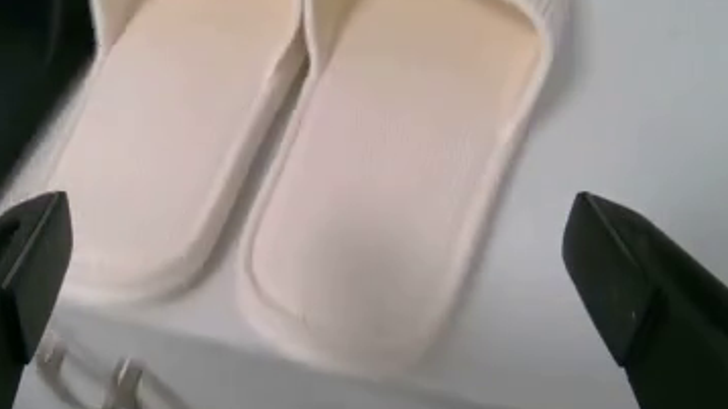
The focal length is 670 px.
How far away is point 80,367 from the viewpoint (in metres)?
0.34

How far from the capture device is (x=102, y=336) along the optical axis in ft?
0.96

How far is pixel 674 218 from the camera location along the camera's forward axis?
10.92 inches

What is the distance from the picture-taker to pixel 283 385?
300mm

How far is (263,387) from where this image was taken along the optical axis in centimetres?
31.1

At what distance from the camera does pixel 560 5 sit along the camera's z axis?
0.33 meters
